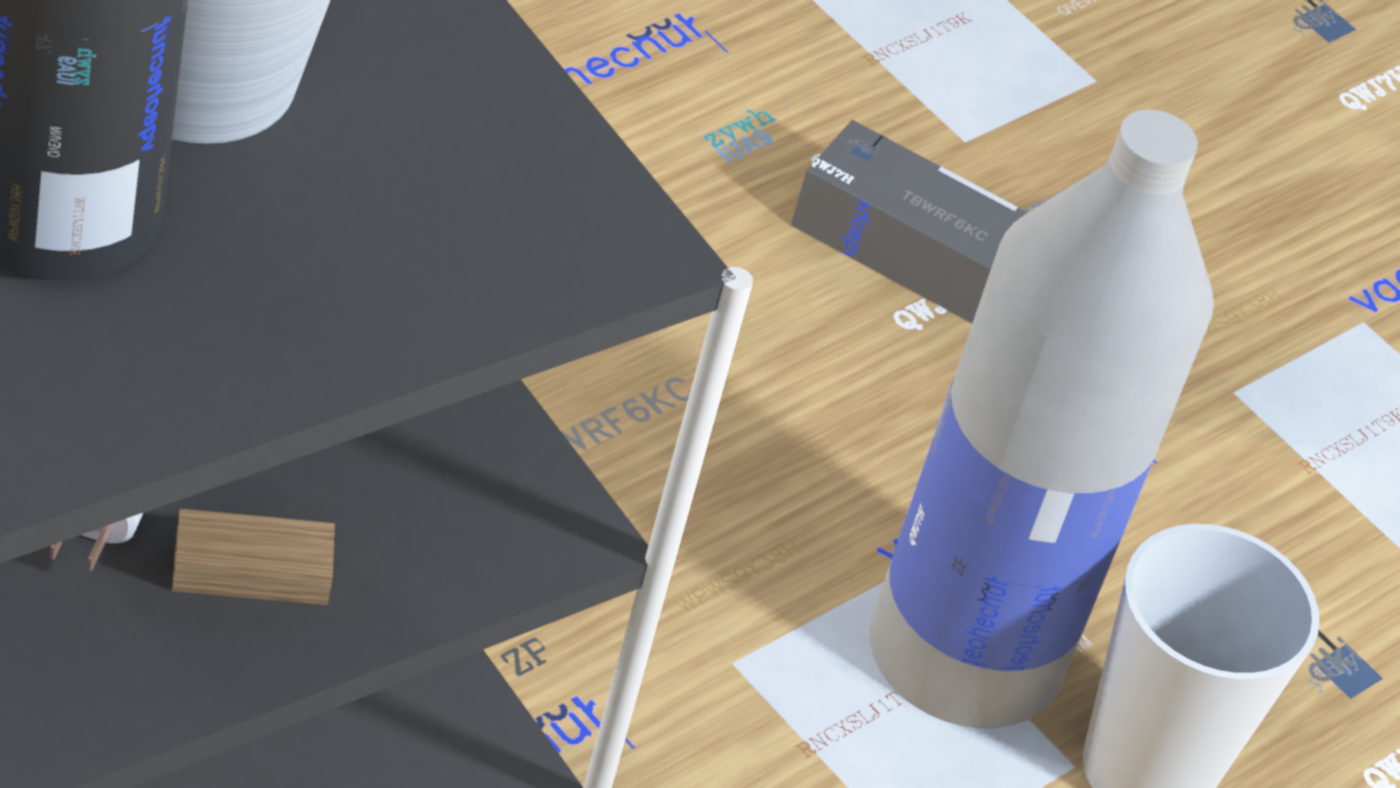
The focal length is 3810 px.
Along the camera's viewing axis, the spot at 551,116 is 1.2 m out.
Between the block seen at 253,557 and the spot at 1383,497, the more distant from the lens is the spot at 1383,497.
The estimated depth of the bottle seen at 1047,436 from the camera is 1.5 m.
In camera coordinates, the cup seen at 1212,624 has a depth of 1.6 m.
From the lens, the spot at 675,79 is about 1.9 m away.
